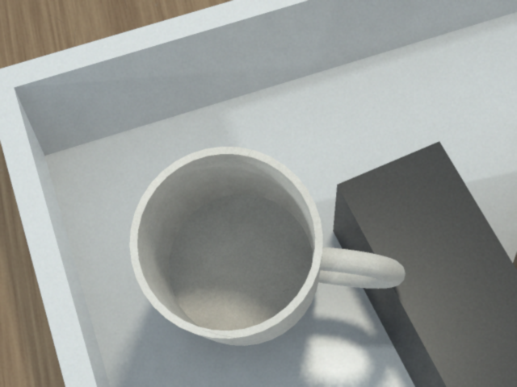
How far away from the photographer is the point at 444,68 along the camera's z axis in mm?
602

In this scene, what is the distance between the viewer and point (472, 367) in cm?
47.1

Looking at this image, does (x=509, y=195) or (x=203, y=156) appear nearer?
(x=203, y=156)

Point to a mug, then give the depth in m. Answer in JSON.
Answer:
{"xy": [239, 247], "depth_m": 0.524}

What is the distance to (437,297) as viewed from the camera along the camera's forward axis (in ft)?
1.591

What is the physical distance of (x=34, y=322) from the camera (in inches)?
21.56

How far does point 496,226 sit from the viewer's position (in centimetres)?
56.0

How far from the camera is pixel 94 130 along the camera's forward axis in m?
0.579

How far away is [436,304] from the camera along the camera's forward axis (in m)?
0.484

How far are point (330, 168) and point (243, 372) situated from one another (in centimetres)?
12.1

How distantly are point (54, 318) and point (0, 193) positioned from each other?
133 millimetres

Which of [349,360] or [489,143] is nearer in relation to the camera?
[349,360]

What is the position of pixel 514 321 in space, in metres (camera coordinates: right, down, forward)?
(0.114, 0.057, 0.479)

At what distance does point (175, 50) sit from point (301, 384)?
0.177m

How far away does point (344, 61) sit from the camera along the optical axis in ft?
1.976

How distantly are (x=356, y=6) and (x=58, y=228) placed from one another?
19.0 cm

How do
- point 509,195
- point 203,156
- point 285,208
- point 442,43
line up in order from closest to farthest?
point 203,156 < point 285,208 < point 509,195 < point 442,43

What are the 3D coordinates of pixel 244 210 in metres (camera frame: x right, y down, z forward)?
(-0.007, 0.008, 0.527)
